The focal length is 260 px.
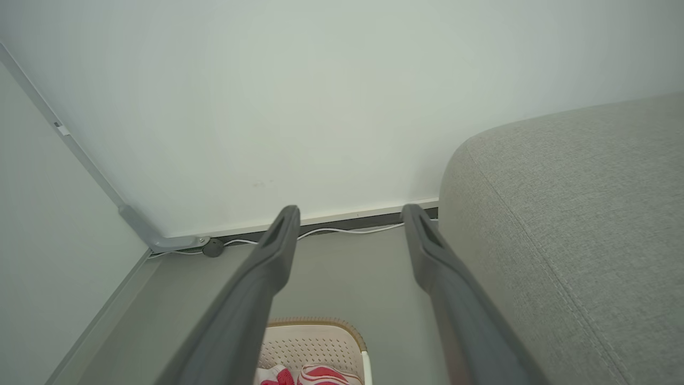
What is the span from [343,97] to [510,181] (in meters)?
0.35

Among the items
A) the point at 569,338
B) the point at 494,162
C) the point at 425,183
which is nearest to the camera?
the point at 569,338

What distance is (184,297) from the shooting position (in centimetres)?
65.5

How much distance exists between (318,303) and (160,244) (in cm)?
51.0

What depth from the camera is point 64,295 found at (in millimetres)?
522

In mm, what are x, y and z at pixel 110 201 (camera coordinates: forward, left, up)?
(655, 592, -27)

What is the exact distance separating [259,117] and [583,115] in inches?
21.44

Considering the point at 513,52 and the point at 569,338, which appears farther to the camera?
the point at 513,52

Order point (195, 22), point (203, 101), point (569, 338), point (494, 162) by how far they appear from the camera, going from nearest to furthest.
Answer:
point (569, 338) → point (494, 162) → point (195, 22) → point (203, 101)

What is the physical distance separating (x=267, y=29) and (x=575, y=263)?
53.6cm

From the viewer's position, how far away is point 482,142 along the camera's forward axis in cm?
37.9

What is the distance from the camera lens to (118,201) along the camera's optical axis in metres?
0.68

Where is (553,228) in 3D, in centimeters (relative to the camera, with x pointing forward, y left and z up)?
(22.9, -18.8, -3.2)

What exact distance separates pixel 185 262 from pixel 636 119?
971 millimetres

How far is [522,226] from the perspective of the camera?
0.25 m

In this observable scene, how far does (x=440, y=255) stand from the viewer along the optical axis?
0.08 meters

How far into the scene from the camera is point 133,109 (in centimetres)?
55.6

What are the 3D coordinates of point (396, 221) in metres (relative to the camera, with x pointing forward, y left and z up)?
(0.686, -0.143, -0.079)

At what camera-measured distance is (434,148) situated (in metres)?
0.59

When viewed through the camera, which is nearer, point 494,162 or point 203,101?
point 494,162

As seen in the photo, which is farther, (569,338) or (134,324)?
(134,324)

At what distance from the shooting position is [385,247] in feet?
2.11

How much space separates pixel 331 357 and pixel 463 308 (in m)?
0.44
